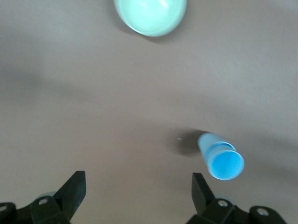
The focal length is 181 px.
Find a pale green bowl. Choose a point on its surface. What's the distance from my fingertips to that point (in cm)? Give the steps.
Where the fingertips would meet: at (139, 182), depth ≈ 16.4 cm
Pale green bowl: at (149, 14), depth ≈ 39.8 cm
Forward = object depth - fingertip depth = 39.8 - 16.4 = 23.4 cm
Right of the fingertips ≈ 1.0 cm
Down from the fingertips ≈ -28.3 cm
Total distance = √(forward² + right² + down²) = √(23.4² + 1.0² + (-28.3)²) = 36.7 cm
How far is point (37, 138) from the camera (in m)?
0.479
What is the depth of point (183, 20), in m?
0.415
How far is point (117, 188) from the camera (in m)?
0.543
